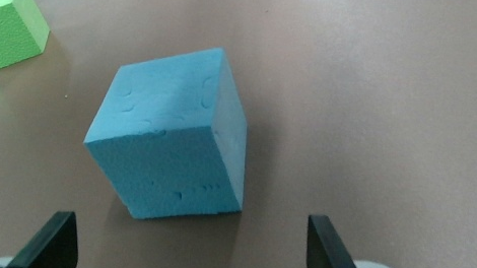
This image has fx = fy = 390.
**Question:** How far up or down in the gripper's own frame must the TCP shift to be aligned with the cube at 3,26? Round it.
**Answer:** Up by 9 centimeters.

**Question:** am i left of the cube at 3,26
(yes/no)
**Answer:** No.

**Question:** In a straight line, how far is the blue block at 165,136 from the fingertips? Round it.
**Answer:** Roughly 4 centimeters.

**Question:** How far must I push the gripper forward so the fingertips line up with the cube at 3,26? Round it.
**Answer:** Roughly 24 centimeters.

